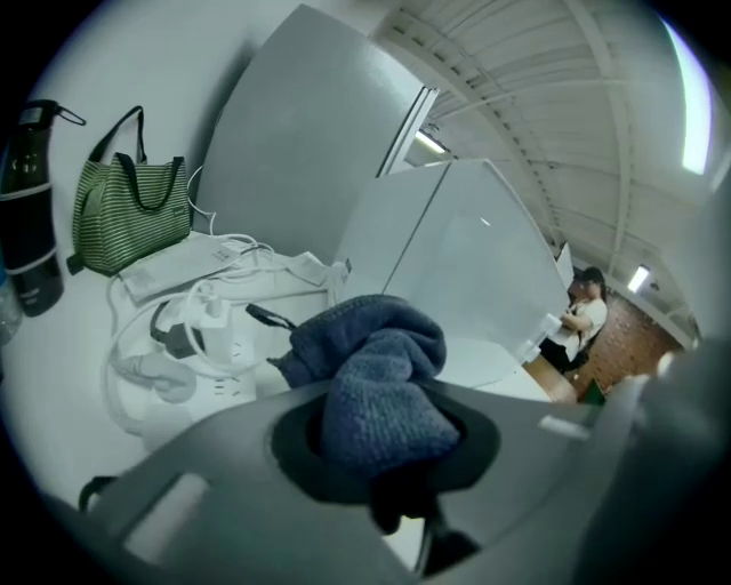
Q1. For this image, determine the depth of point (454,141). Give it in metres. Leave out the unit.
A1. 2.254

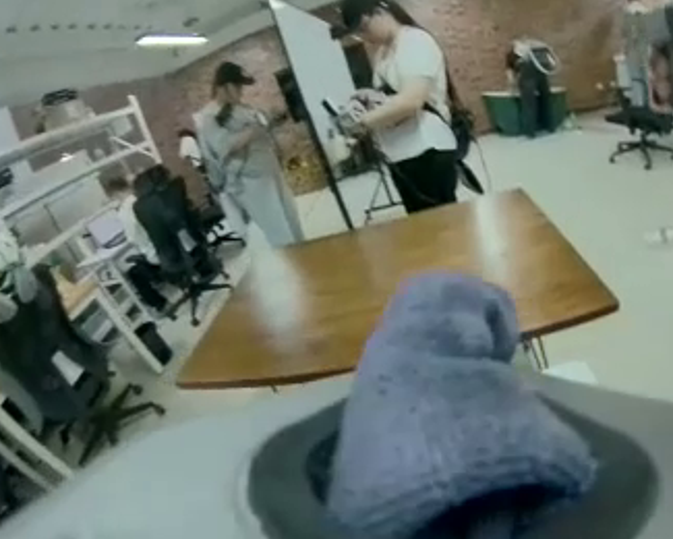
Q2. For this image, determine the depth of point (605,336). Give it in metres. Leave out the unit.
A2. 0.977

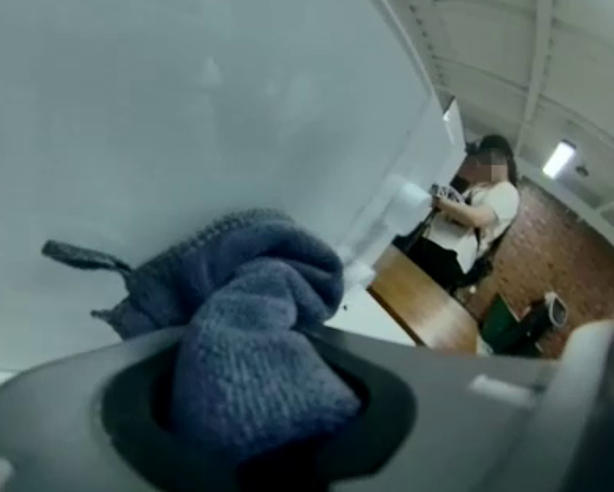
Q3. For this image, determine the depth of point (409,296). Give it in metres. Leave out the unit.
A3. 0.703

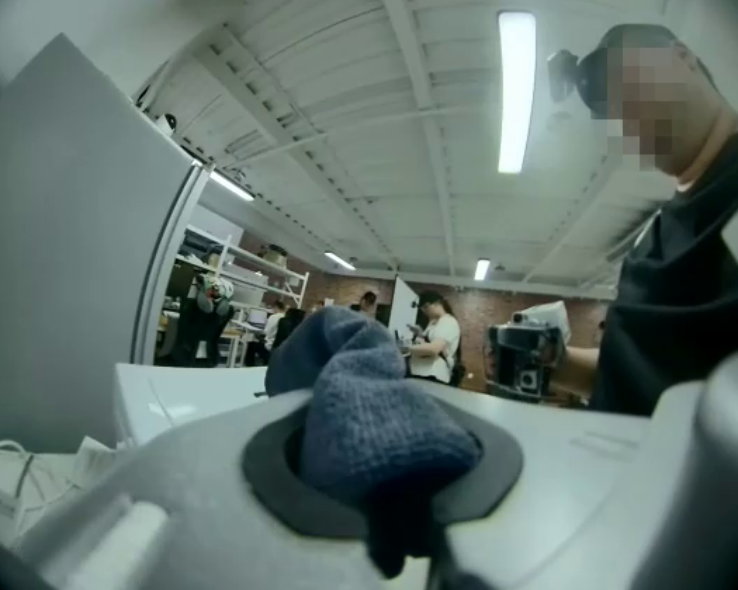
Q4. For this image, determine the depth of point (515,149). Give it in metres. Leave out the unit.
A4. 1.061

